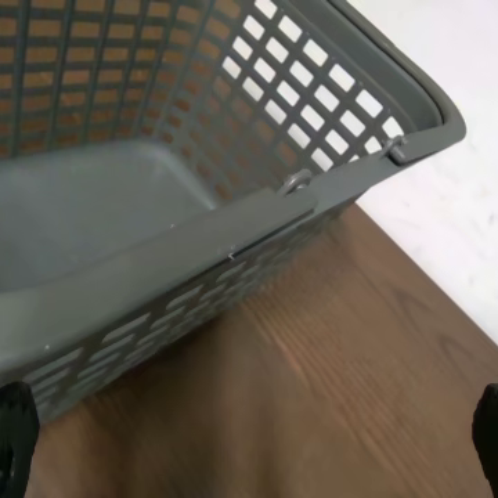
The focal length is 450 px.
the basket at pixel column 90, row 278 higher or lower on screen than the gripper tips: higher
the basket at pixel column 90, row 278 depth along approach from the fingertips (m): 0.034
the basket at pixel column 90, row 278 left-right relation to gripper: left
